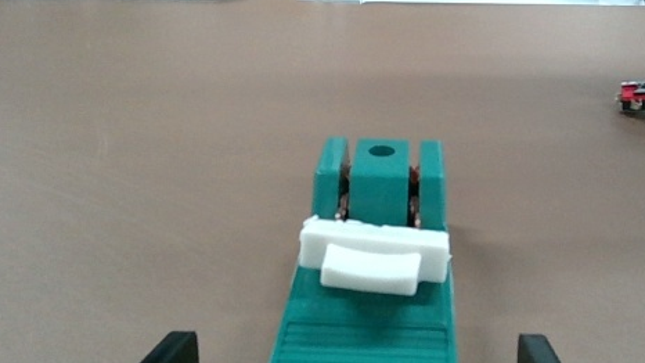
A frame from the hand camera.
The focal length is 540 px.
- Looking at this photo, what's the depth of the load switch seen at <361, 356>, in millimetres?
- Approximately 124 millimetres
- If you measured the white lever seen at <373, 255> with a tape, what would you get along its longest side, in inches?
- Approximately 1.5 inches
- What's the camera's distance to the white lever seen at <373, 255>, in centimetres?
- Approximately 13.6 centimetres
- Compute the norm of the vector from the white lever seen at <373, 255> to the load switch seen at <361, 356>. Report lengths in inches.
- Approximately 1.0 inches
